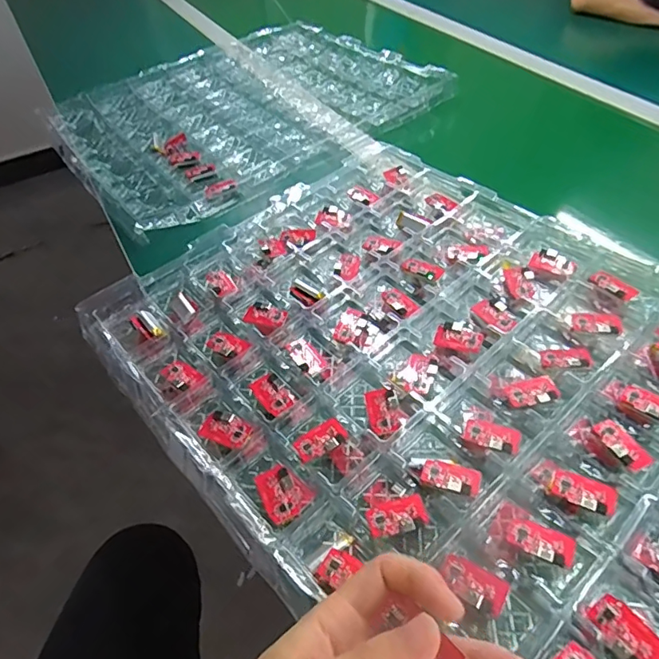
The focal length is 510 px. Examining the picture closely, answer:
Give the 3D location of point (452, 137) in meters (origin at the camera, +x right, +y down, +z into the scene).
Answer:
(0.330, -0.513, 1.376)

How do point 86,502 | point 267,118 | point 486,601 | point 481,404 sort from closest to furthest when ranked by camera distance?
1. point 486,601
2. point 481,404
3. point 267,118
4. point 86,502

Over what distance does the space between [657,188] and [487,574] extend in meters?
1.272

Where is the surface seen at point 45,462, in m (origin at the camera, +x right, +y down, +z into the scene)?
(-0.648, 0.303, 1.172)

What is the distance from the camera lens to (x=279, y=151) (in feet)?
2.116

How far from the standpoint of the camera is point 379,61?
77.6 cm

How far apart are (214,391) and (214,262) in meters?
0.146

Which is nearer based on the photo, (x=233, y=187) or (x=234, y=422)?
(x=234, y=422)

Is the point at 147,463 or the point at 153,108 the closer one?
the point at 153,108

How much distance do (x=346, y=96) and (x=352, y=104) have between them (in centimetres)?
2.3

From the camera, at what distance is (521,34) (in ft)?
4.686

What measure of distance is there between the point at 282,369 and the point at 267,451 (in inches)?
2.59

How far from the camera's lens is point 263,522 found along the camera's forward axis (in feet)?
1.019

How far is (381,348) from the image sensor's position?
1.351ft

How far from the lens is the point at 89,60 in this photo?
99.7cm

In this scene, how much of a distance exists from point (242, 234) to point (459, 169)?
105.0 cm

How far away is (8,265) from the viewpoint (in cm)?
180.6

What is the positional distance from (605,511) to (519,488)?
48mm

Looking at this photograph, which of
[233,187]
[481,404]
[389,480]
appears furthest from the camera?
[233,187]

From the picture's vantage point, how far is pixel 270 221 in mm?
521

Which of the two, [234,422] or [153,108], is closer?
[234,422]

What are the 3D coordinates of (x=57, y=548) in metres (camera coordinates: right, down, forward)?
(-0.595, 0.478, 1.123)

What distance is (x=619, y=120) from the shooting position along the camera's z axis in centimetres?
122.8
